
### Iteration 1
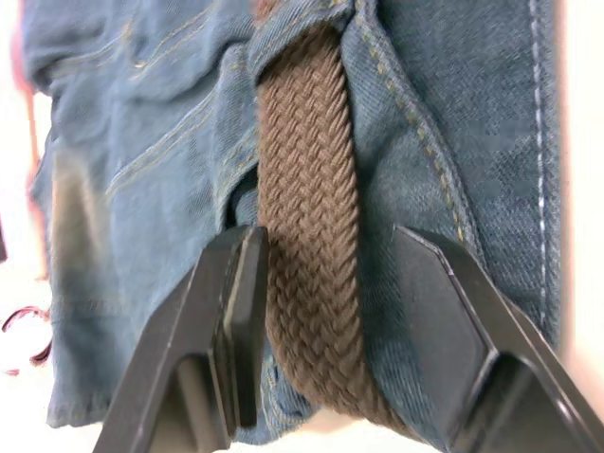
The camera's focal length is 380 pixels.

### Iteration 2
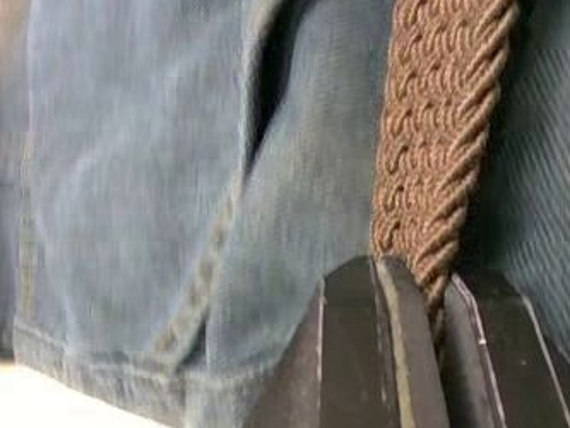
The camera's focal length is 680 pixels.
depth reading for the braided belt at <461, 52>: 8.5 cm.
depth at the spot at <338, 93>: 11.1 cm.
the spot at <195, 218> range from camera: 15.2 cm.
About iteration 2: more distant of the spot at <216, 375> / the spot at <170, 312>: The spot at <170, 312>.
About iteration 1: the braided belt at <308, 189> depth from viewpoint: 8.8 cm.
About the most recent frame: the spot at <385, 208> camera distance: 9.5 cm.
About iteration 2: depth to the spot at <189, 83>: 15.9 cm.
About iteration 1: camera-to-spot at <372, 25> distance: 9.4 cm.
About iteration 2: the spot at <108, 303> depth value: 17.2 cm.
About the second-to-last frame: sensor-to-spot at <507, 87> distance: 8.4 cm.
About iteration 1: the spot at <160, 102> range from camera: 15.8 cm.
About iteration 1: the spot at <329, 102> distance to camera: 9.4 cm.
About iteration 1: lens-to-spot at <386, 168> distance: 9.9 cm.
